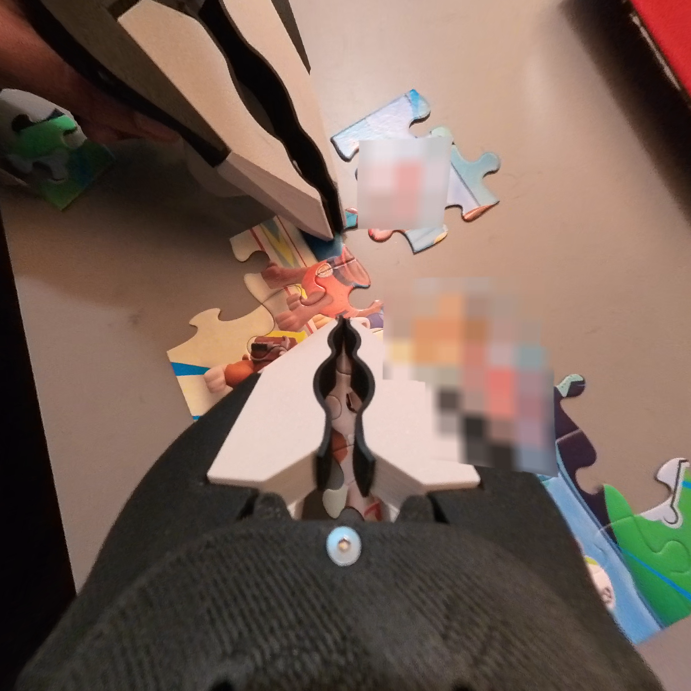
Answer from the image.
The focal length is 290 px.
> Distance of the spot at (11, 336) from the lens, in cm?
Approximately 16.4 cm.
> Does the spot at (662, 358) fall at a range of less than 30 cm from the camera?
Yes
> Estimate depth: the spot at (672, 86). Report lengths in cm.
It's 16.9 cm away.
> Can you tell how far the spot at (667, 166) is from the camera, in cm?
Somewhere near 16.3 cm.
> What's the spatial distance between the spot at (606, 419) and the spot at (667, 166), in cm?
Roughly 14.8 cm.
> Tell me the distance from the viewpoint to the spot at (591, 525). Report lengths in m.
It's about 0.138 m away.
